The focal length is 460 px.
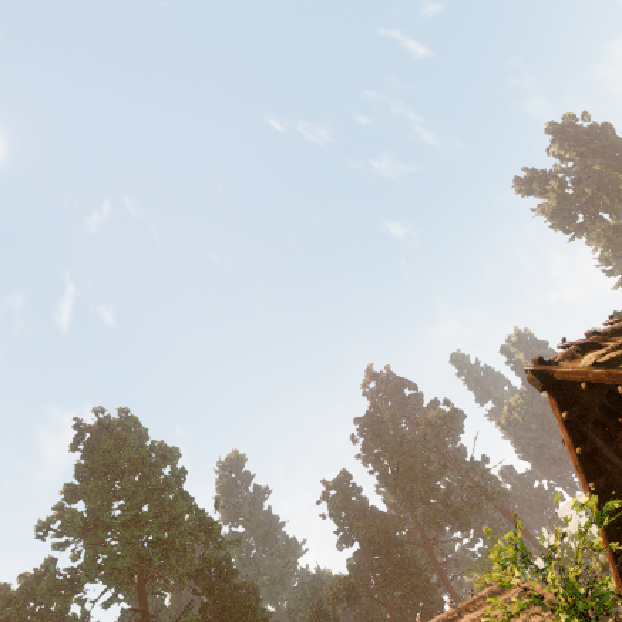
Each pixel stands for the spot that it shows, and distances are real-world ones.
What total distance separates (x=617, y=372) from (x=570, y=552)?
5297 cm

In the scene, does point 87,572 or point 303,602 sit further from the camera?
point 303,602

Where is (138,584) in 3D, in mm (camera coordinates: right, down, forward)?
(-18612, 30466, 54063)

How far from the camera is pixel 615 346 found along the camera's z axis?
10760 mm

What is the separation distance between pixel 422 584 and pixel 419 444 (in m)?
19.6

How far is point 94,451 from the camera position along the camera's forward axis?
6283 cm

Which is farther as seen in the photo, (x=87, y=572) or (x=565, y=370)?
(x=87, y=572)

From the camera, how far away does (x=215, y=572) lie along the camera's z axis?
182 feet

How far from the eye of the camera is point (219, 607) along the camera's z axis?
51697 mm

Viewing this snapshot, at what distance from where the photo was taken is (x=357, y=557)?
65460 millimetres

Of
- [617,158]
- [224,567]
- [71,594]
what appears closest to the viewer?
[71,594]

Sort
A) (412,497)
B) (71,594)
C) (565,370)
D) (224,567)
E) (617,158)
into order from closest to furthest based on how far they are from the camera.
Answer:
1. (565,370)
2. (71,594)
3. (224,567)
4. (412,497)
5. (617,158)

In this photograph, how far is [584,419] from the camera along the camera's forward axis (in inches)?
455

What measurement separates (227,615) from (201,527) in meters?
11.7

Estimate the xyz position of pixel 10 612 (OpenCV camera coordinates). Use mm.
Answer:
(-31450, 32250, 53630)

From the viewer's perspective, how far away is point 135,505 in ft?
177

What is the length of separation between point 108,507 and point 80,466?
21.1 feet

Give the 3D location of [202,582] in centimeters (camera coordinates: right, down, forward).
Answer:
(-1173, 3087, 5412)

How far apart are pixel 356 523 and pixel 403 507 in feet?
31.0

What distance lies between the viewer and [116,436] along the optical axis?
62018 mm

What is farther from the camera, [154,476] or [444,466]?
[444,466]

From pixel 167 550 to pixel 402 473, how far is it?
30611 millimetres

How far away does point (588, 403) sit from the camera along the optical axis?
1121cm
